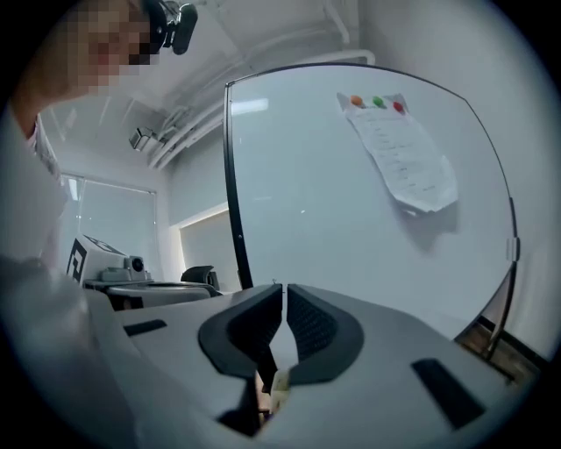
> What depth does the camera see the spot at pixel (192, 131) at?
roughly 142.8 centimeters
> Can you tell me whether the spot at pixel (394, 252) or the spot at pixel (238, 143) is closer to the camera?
the spot at pixel (394, 252)
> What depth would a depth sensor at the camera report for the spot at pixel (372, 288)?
roughly 18.2 centimeters
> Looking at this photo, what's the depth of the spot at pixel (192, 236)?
roughly 187.4 centimeters
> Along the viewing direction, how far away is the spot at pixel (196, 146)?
roughly 179.6 centimeters
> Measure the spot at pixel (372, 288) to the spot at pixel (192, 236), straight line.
roughly 232.6 centimeters
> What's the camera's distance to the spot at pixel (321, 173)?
roughly 21.2 centimeters
